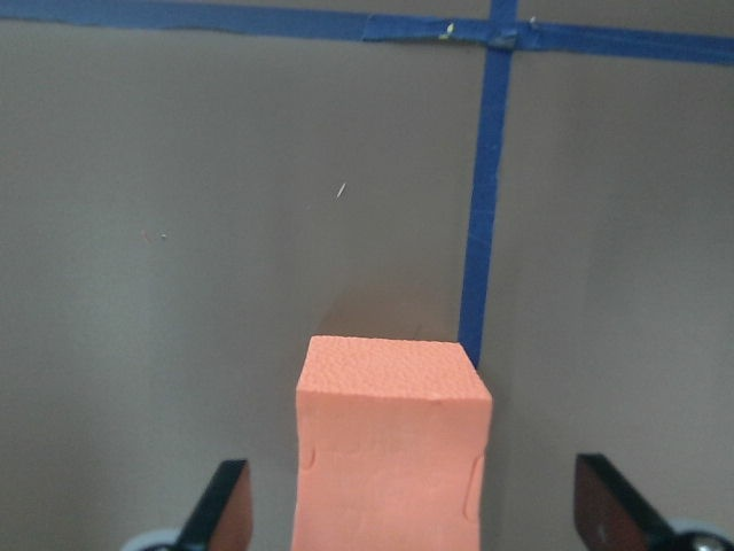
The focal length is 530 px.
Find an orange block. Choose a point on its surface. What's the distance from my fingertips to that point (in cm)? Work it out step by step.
Where the fingertips would meet: at (408, 469), depth ≈ 16.0 cm
Orange block: at (396, 412), depth ≈ 15.6 cm
Forward = object depth - fingertip depth = 15.6 - 16.0 = -0.4 cm
Right of the fingertips ≈ -0.4 cm
Down from the fingertips ≈ -1.8 cm
Straight-line distance = √(forward² + right² + down²) = √((-0.4)² + (-0.4)² + (-1.8)²) = 1.9 cm
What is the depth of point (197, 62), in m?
0.194
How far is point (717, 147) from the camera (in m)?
0.203
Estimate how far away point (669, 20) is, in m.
0.195
